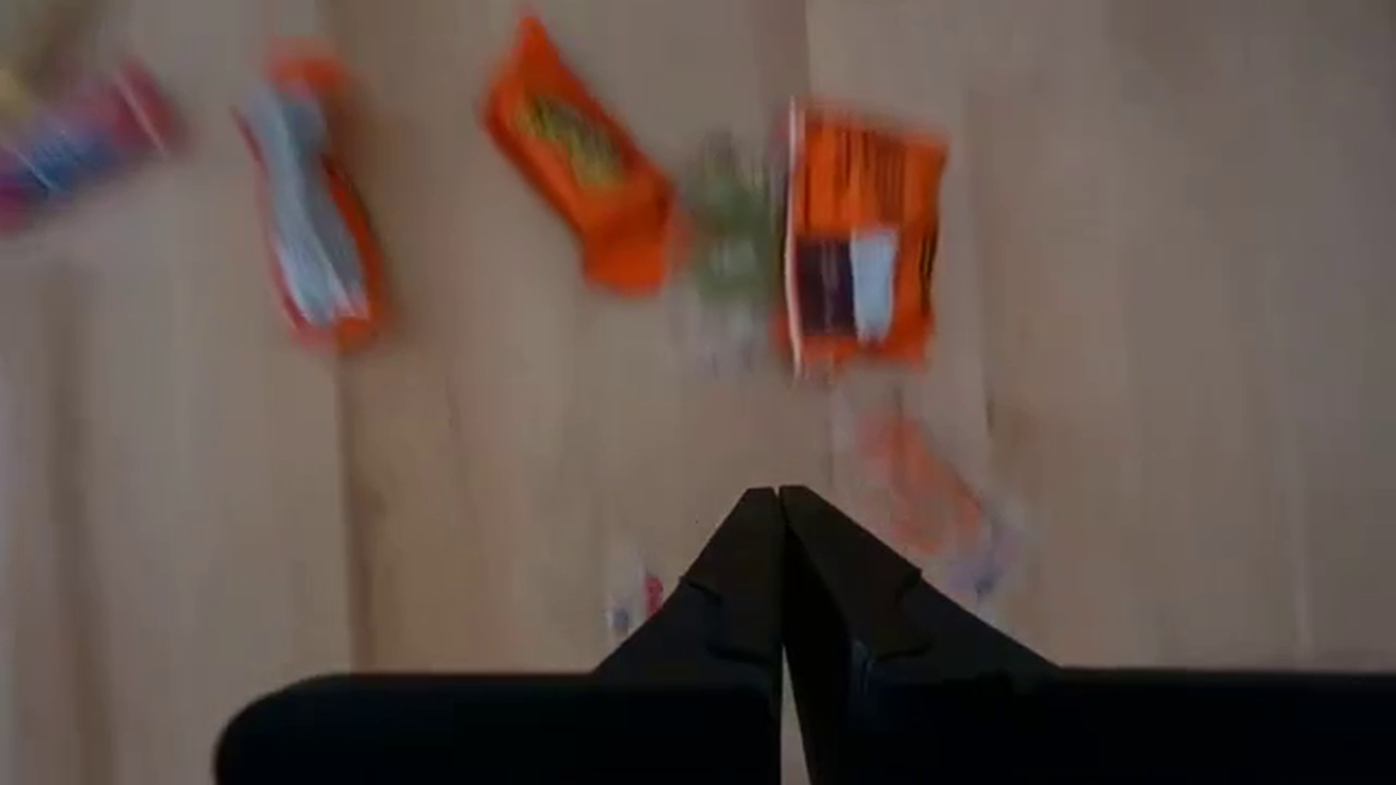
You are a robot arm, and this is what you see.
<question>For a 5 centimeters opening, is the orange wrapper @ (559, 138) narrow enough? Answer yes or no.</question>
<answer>Yes</answer>
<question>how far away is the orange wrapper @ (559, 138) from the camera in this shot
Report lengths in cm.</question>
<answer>18.5 centimeters</answer>
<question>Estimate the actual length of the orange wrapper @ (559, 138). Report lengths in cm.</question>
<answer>7.2 centimeters</answer>
